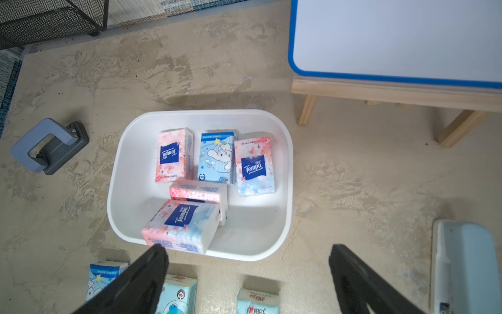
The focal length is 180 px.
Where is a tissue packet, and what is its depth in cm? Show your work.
Position in the image: (253, 151)
Opposite edges: (251, 139), (257, 194)
Span in the image = sqrt((257 - 251)^2 + (194 - 139)^2) = 55 px
True span ≈ 7.3 cm
Depth = focal length * true span / span in the image = 180 * 7.3 / 55 = 23.9 cm
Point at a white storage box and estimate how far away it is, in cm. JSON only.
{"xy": [133, 191], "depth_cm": 27.4}
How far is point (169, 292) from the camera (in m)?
0.239
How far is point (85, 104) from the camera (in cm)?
37.9
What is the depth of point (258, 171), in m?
0.243
